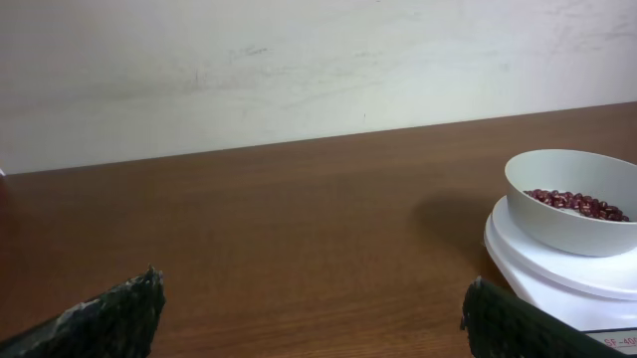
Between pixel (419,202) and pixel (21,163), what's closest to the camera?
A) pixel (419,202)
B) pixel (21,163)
A
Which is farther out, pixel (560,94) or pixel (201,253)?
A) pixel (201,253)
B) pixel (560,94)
B
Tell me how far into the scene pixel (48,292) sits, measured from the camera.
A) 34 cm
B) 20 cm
A
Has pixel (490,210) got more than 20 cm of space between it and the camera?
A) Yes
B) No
A
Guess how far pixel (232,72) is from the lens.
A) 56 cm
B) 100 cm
A
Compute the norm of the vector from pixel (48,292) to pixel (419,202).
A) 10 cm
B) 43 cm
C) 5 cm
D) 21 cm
B
